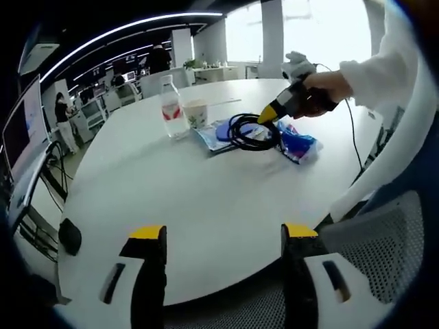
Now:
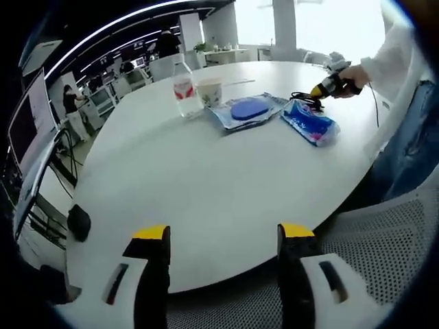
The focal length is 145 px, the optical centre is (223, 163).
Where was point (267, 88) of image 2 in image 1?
[253, 107]
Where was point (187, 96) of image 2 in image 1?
[174, 117]
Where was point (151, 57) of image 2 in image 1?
[142, 72]
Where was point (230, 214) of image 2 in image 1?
[215, 232]
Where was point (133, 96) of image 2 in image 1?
[122, 113]
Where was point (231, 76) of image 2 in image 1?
[218, 95]
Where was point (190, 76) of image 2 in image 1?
[177, 97]
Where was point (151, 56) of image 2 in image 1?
[142, 70]
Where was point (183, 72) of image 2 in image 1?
[171, 93]
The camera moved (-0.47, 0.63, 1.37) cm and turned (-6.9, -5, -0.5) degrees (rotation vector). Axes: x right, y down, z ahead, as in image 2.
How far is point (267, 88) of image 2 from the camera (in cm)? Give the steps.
Same point in image 1: (253, 107)
Lens distortion: too large to triangulate
Depth ≈ 49.2 cm
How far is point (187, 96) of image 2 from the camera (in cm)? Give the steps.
Same point in image 1: (174, 117)
Lens distortion: too large to triangulate
Depth ≈ 31.7 cm
